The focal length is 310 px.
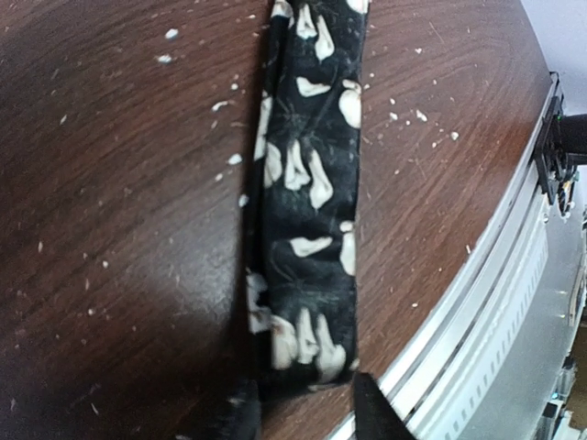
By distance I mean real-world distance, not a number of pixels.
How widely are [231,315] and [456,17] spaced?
238 millimetres

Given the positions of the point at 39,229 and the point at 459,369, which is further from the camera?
the point at 459,369

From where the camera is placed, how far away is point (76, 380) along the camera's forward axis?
0.222ft

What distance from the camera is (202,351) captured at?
0.293ft

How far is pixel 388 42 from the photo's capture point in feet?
0.425

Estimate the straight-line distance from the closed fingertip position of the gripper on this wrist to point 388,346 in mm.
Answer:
55

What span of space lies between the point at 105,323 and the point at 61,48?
0.083 metres

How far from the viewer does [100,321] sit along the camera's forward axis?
7.3 cm

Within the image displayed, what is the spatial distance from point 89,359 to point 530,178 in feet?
1.100

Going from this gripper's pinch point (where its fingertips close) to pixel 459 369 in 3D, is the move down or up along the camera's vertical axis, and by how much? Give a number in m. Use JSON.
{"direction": "down", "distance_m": 0.041}

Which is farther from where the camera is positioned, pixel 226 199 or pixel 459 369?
pixel 459 369

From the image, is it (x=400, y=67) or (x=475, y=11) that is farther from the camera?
(x=475, y=11)

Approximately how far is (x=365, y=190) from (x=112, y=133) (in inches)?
3.69

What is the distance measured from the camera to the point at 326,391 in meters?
0.115

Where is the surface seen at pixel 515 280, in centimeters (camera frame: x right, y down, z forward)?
(17.8, 4.3, 21.4)

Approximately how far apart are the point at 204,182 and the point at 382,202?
7.4 cm

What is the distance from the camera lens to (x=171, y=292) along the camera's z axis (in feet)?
0.276

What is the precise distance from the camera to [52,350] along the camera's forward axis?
0.064 metres

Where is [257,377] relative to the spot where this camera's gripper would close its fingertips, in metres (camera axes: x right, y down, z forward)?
(-0.016, -0.001, 0.004)

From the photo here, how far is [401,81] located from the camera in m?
0.134

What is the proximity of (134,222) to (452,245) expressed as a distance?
15.3 cm

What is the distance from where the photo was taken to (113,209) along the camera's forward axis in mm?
75

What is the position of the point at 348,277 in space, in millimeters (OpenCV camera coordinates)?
(14, 15, 93)

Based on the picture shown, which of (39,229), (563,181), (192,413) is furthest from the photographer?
(563,181)

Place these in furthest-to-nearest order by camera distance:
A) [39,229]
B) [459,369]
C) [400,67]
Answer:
[459,369], [400,67], [39,229]

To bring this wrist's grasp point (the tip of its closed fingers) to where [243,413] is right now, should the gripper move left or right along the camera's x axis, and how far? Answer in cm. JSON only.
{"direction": "left", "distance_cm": 1.7}

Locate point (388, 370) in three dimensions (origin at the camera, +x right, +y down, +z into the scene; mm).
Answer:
(41, 68, 134)
